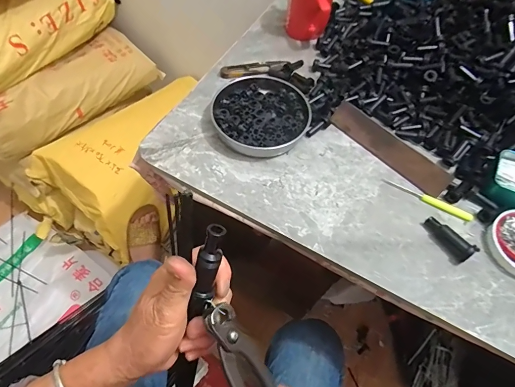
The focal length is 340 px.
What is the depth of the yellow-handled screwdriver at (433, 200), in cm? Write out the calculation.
Edges: (383, 179), (473, 220)
Physical span across the view: about 13.0 cm
Span in pixels = sqrt((473 - 383)^2 + (220 - 179)^2) = 99 px
Depth = focal length * physical span / span in pixels = 340 * 13.0 / 99 = 44.6 cm
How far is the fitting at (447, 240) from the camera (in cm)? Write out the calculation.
Edges: (422, 223), (469, 257)
Physical span across the view: about 7.0 cm
Span in pixels = sqrt((469 - 422)^2 + (257 - 223)^2) = 58 px
Depth = focal length * physical span / span in pixels = 340 * 7.0 / 58 = 41.0 cm
